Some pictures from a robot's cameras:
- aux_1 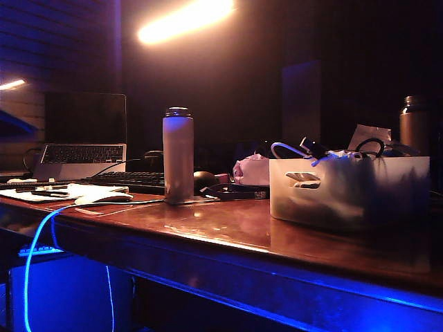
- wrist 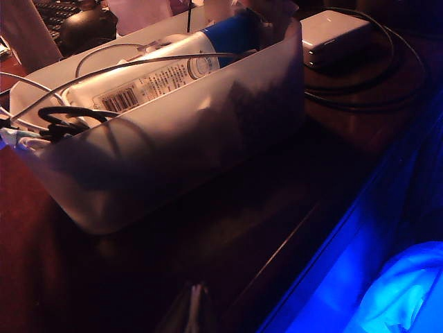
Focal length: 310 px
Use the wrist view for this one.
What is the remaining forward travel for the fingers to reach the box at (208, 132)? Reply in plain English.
The box at (208, 132) lies ahead of the gripper tips, along the gripper axis, by 0.146 m.
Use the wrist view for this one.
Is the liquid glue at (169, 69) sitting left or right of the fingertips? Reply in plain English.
In the photo, the liquid glue at (169, 69) is found to the left of the gripper.
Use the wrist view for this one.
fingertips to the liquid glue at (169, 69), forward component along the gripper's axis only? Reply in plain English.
The approach depth from the fingertips to the liquid glue at (169, 69) is about 0.179 m.
